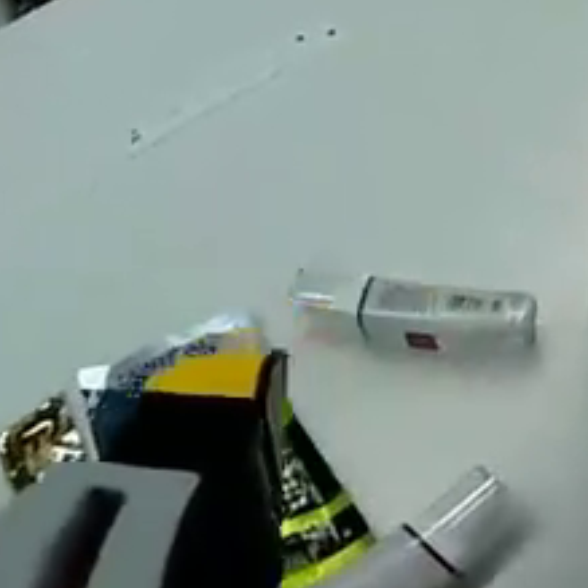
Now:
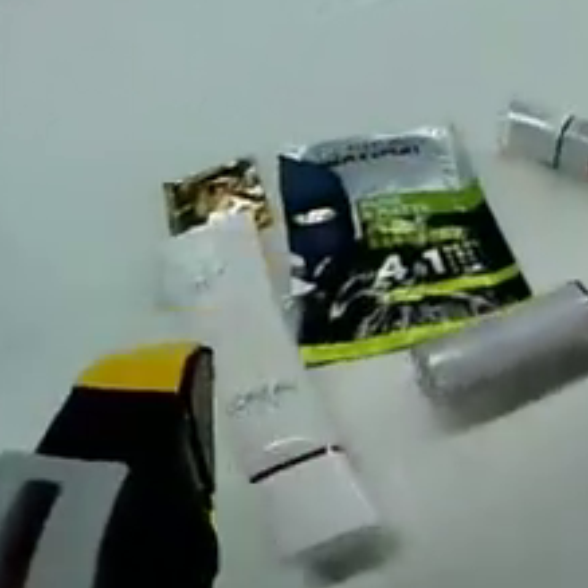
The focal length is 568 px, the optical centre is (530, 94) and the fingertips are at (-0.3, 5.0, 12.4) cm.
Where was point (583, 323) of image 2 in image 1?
[426, 571]
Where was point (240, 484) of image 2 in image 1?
out of view
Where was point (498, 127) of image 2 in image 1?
[292, 311]
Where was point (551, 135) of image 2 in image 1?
[348, 316]
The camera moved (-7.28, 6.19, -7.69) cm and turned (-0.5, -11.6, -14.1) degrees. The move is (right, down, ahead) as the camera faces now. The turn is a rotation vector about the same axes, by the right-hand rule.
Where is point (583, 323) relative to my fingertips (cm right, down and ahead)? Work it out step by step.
Match in image 1: (426, 571)
Lens distortion: too large to triangulate
Depth ≈ 23.6 cm
Right of the camera ≈ 2.4 cm
Down from the camera ≈ 10.1 cm
From the fingertips = (right, down, depth) - fingertips = (2.4, 10.1, 23.6) - (-0.3, 5.0, 12.4) = (2.7, 5.1, 11.2) cm
Would closing now pinch that exact spot? no
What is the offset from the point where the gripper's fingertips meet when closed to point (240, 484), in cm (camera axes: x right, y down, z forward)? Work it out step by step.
Match in image 1: out of view, so can't triangulate
Depth ≈ 17.3 cm
Right of the camera ≈ -12.2 cm
Down from the camera ≈ 16.4 cm
From the fingertips = (right, down, depth) - fingertips = (-12.2, 16.4, 17.3) - (-0.3, 5.0, 12.4) = (-11.9, 11.4, 4.9) cm
Would closing now pinch that exact spot? no
